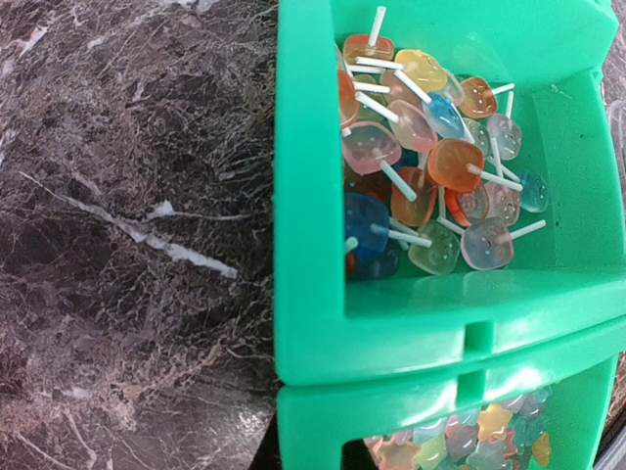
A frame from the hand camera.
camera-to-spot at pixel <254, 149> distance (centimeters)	14.1
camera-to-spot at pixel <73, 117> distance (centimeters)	12.2
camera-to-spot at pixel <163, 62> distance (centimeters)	13.1
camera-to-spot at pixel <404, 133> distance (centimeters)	11.8
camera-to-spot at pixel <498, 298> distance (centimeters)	6.2
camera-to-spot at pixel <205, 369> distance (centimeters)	13.8
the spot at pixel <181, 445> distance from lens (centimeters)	13.5
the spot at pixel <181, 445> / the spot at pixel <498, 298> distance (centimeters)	15.3
